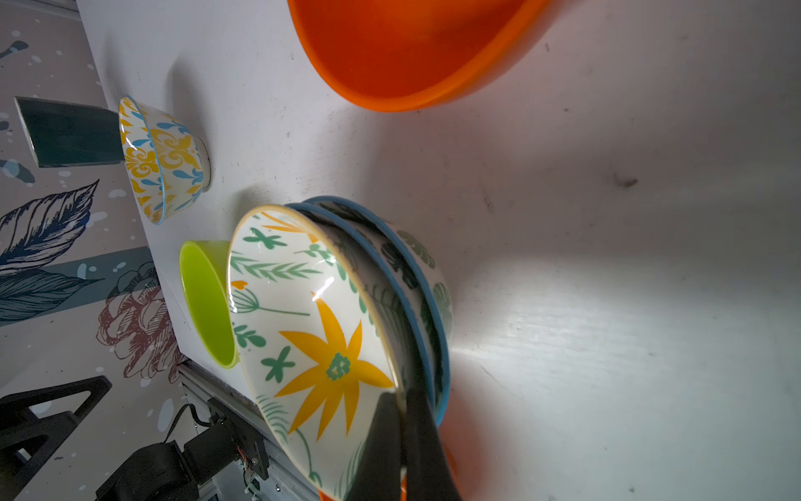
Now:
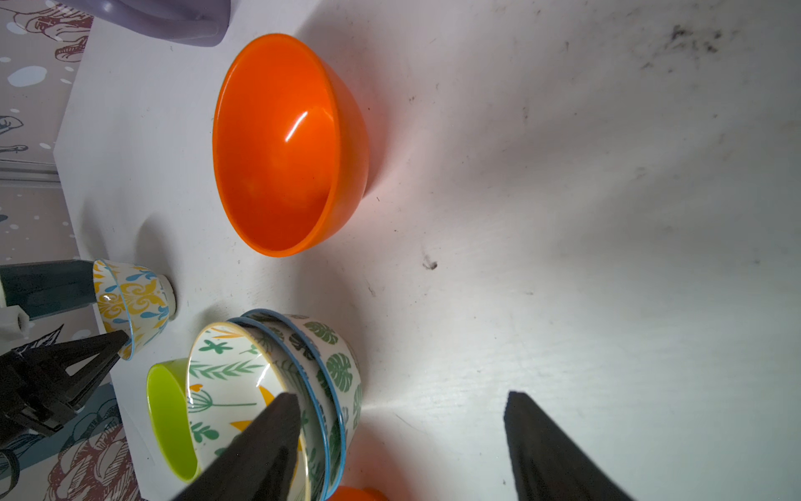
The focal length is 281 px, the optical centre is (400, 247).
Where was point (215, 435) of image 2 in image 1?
[262, 342]
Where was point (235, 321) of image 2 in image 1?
[300, 209]
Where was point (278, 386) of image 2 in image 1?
[336, 301]
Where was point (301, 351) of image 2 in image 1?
[399, 273]
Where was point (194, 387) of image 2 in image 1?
[237, 284]
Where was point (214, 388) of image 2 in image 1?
[261, 288]
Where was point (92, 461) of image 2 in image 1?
[136, 313]
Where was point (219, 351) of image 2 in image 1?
[269, 245]
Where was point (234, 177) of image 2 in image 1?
out of view
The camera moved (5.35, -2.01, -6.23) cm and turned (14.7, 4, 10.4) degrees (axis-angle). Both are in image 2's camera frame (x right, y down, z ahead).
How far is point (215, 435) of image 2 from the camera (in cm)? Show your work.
Match in image 1: (262, 342)
Lens distortion: small, but non-square pixels can throw off triangulation
Depth ≈ 19.5 cm
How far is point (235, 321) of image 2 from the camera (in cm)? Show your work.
Match in image 1: (300, 209)
Lens distortion: small
With the camera's turn undone = (300, 209) rotated by (-14.7, -4, -10.4) degrees = (278, 302)
Disparity in x = 278 - 235 = 43 px
Pixels from centre = 278 - 400 = -122 px
Depth = (focal length · move right - pixels from centre · move ahead) / disparity = (281 · 5.35 - (-122) · (-6.23)) / 43 = (1503.35 - 760.06) / 43 = 743.29 / 43 = 17.3 cm
